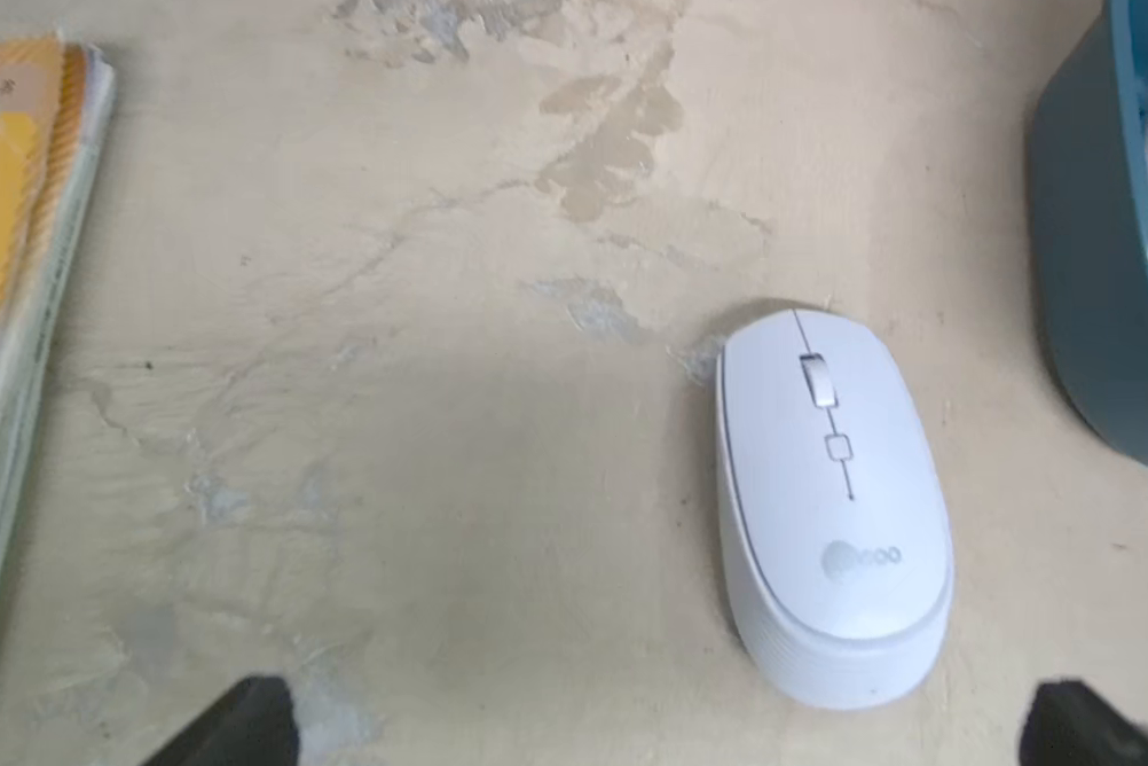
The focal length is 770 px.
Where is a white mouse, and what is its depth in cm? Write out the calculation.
Pixel: (828, 506)
Endpoints: (719, 515), (944, 502)
Apparent span = sqrt((944 - 719)^2 + (515 - 502)^2) = 225 px
True span ≈ 5.8 cm
Distance = focal length * true span / apparent span = 770 * 5.8 / 225 = 19.8 cm
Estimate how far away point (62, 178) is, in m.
0.204
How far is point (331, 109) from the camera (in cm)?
24.3
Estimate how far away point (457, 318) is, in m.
0.225
